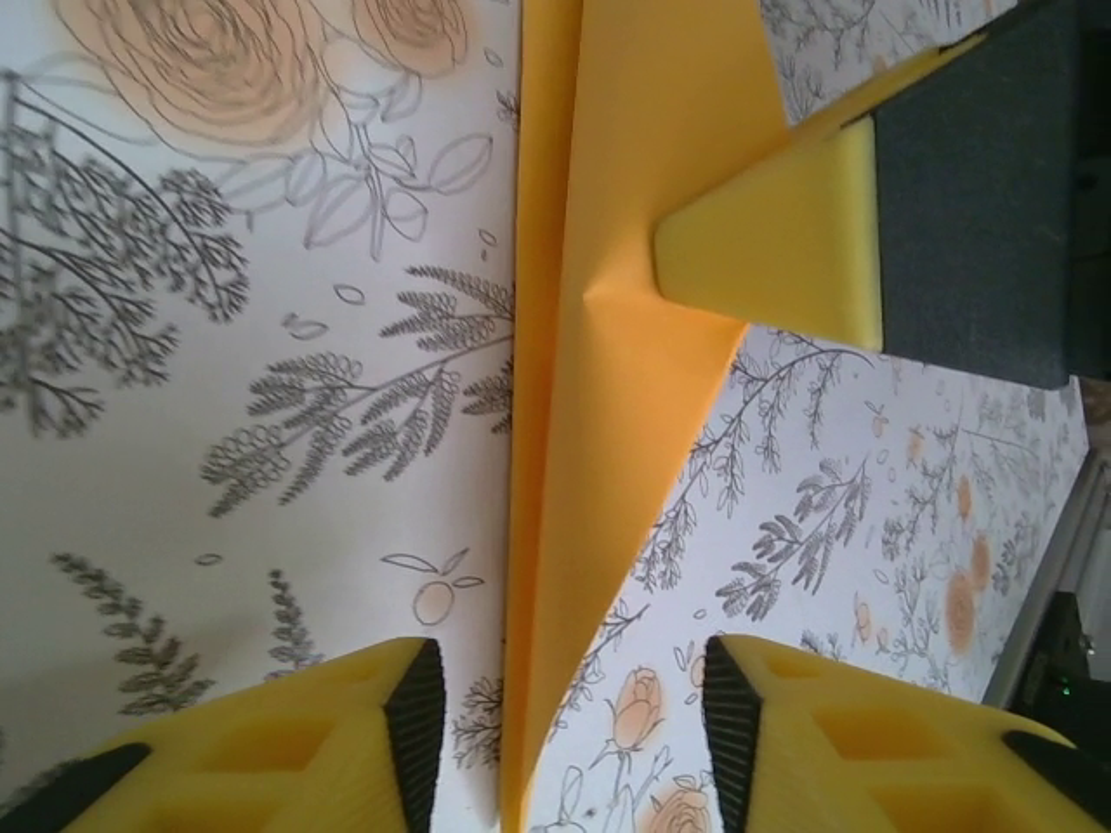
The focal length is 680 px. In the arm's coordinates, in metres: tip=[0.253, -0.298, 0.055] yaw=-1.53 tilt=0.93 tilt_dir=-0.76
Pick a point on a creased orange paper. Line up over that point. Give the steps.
Creased orange paper: at (672, 91)
Where the gripper would land: (417, 630)
Error right in the image: about 0.027 m
Error up in the image: about 0.098 m
Image right, in the arm's axes = (cos(yaw), sin(yaw)) = (cos(-1.53), sin(-1.53)) = (0.041, -0.999)
Image up, in the arm's axes = (-sin(yaw), cos(yaw)) = (0.999, 0.041)
Move = error right * image right + error up * image up = 0.027 * (0.041, -0.999) + 0.098 * (0.999, 0.041) = (0.099, -0.023) m
New position = tip + move = (0.253, -0.298) + (0.099, -0.023) = (0.352, -0.321) m
Length of the move = sqrt(0.099^2 + (-0.023)^2) = 0.102 m
Lined up before the move (within 0.02 m)? 0.102 >= 0.02, so no
